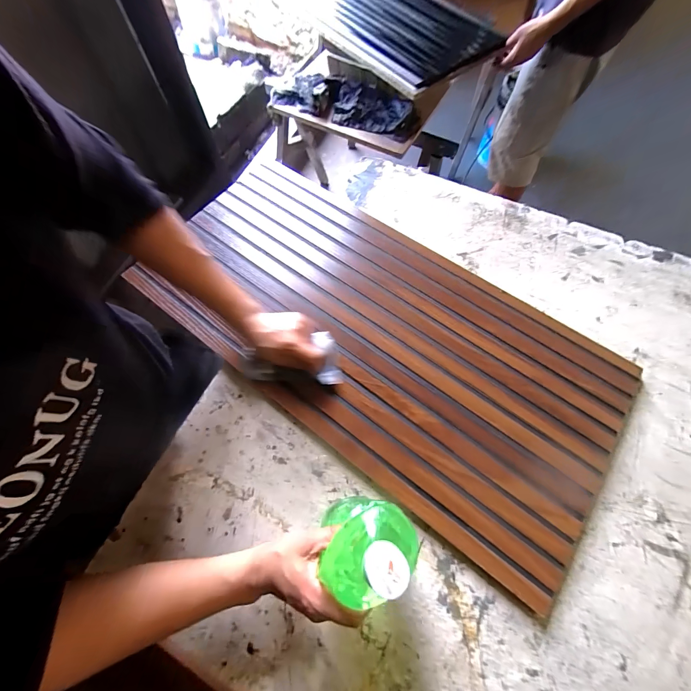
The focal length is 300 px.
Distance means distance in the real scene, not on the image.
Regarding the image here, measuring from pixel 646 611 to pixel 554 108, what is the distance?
4.645 feet

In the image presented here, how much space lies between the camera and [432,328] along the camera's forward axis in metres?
0.478

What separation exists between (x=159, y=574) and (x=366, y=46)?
4.378ft

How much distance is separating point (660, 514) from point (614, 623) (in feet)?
0.491

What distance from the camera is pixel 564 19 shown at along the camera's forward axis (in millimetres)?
870

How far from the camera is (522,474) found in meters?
0.392

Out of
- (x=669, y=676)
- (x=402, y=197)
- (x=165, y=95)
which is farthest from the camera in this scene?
(x=165, y=95)

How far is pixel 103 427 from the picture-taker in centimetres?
45.8

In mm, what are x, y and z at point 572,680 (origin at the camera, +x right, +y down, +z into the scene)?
(249, 367, 328)

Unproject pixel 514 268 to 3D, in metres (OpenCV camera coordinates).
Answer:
(0.304, -0.139, 0.540)

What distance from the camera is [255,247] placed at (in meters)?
0.538

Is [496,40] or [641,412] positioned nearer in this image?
[641,412]

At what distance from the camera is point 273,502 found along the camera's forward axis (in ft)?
1.295

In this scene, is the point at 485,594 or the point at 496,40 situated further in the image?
the point at 496,40

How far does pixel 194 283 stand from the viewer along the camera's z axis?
39.1cm

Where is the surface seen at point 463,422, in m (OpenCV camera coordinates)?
(0.166, 0.108, 0.422)

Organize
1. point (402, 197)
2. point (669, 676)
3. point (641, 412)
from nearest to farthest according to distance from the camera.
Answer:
point (669, 676) → point (641, 412) → point (402, 197)

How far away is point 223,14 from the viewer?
1918 millimetres

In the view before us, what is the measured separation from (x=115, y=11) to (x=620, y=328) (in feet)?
4.567

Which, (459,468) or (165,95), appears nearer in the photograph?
(459,468)

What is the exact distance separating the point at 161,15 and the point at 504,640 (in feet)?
4.644

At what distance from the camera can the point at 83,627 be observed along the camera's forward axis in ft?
0.795

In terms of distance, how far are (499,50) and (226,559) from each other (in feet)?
5.094
